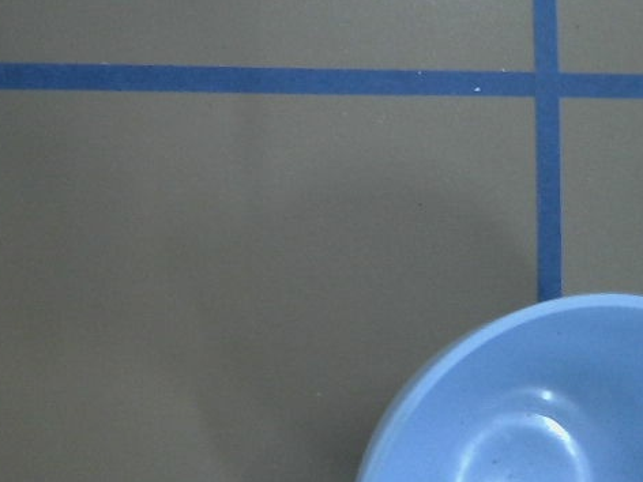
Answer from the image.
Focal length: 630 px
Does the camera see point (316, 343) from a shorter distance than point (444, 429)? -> No.
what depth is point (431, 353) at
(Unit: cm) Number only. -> 24.4
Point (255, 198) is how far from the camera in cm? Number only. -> 23.7
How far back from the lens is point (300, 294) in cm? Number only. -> 23.9
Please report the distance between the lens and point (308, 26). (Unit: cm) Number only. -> 23.9
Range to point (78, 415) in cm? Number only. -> 22.8
